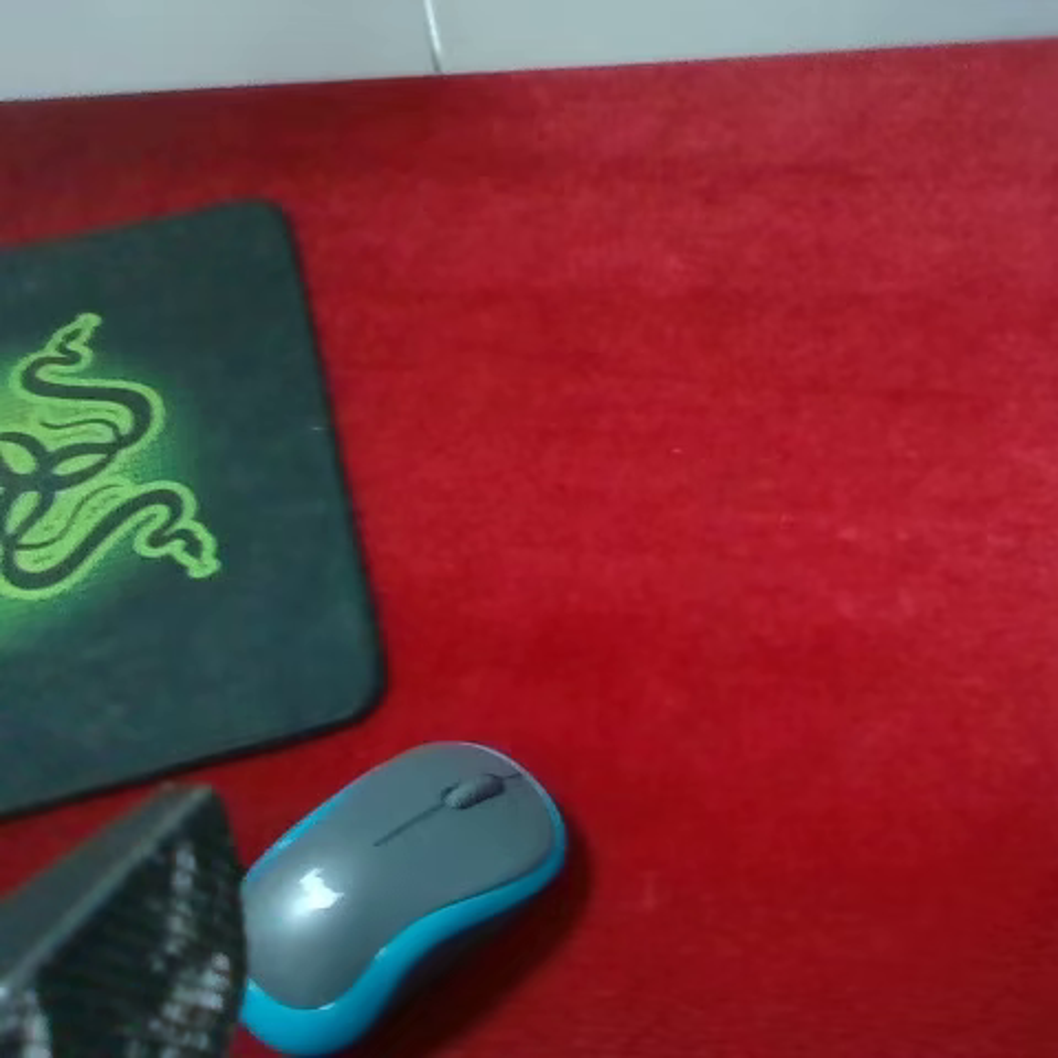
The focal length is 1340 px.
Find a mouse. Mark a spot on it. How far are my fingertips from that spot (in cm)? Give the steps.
Where the fingertips would meet: pixel (737, 864), depth ≈ 12.0 cm
Mouse: pixel (419, 858), depth ≈ 35.2 cm
Forward = object depth - fingertip depth = 35.2 - 12.0 = 23.2 cm
Right of the fingertips ≈ -7.8 cm
Down from the fingertips ≈ 5.6 cm
Total distance = sqrt(forward^2 + right^2 + down^2) = sqrt(23.2^2 + (-7.8)^2 + 5.6^2) = 25.1 cm
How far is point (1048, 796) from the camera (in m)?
0.394
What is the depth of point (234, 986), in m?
0.121
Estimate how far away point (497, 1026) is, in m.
0.358
